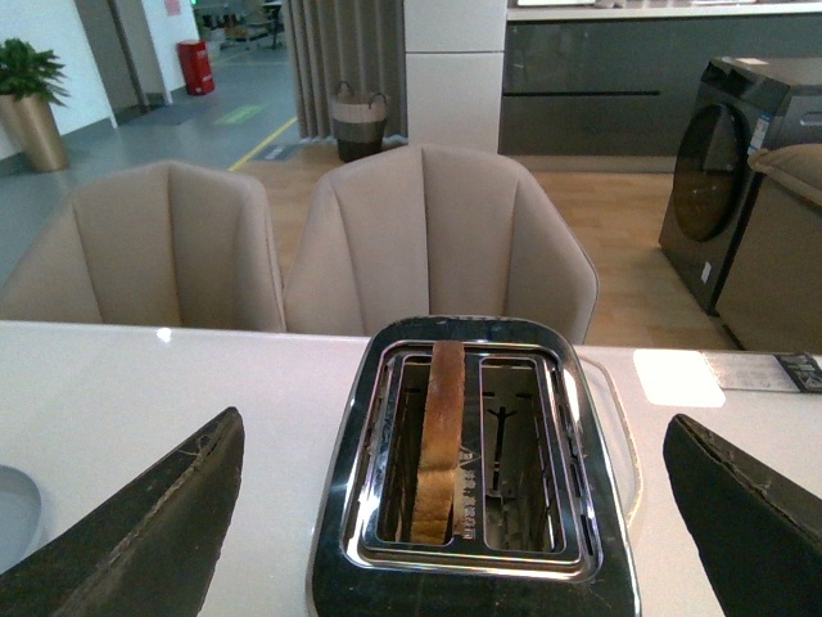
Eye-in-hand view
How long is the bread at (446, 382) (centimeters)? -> 11.5 centimeters
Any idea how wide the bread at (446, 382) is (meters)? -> 0.018 meters
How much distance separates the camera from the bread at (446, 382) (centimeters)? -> 28.3 centimeters
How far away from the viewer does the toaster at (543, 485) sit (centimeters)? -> 28.1 centimeters
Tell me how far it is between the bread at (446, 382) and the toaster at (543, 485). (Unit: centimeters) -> 7.8 centimeters
